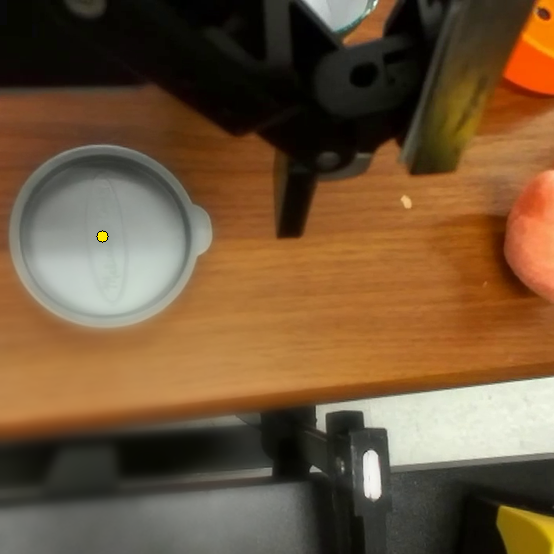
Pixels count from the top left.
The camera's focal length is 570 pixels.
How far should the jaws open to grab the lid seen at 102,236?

6.5 centimetres

